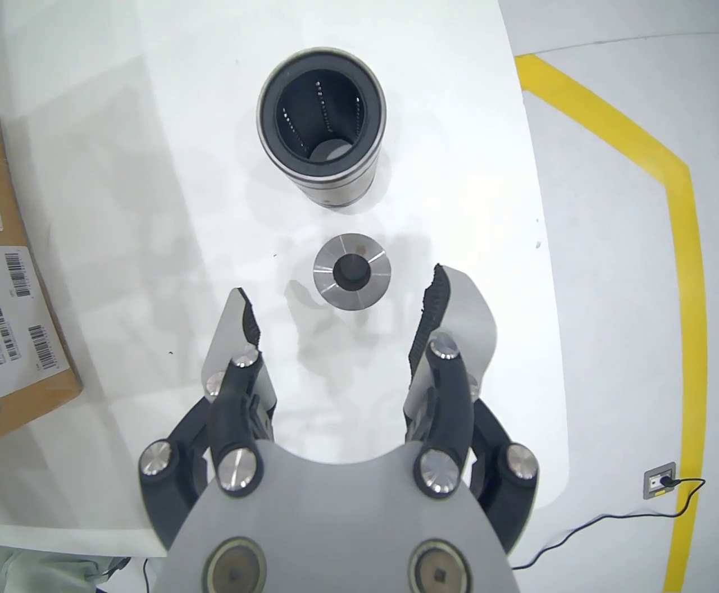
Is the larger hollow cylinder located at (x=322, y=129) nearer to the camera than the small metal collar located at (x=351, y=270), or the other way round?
The small metal collar.
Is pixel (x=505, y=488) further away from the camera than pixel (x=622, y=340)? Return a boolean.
False
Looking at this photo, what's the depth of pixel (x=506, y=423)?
7.5 inches.
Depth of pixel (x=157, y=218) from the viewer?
7.1 inches.
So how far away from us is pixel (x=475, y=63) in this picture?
6.1 inches.
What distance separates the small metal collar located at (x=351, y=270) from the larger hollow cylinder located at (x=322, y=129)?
3.5 inches.
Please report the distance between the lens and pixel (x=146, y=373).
7.7 inches.
